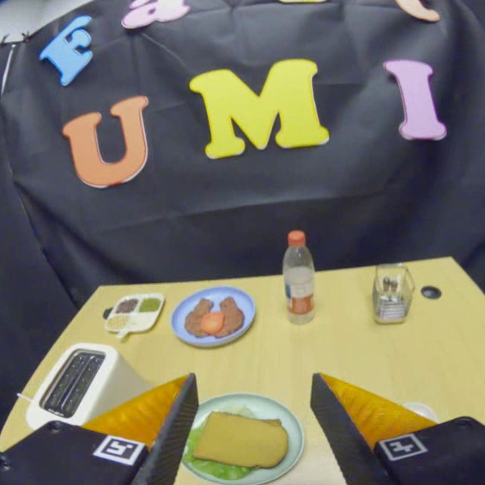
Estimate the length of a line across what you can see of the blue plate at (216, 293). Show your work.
Actual size: about 20.3 cm
Edge pixels: (172, 327), (254, 306)
Size in the image = sqrt((254 - 172)^2 + (327 - 306)^2) = 85 px
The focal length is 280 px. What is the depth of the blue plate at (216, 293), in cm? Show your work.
Distance = focal length * actual size / size in the image = 280 * 20.3 / 85 = 66.9 cm
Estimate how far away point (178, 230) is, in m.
0.842
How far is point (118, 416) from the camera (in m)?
0.086
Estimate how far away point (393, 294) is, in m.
0.513
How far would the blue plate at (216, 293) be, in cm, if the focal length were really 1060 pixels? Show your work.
Distance = focal length * actual size / size in the image = 1060 * 20.3 / 85 = 253.2 cm
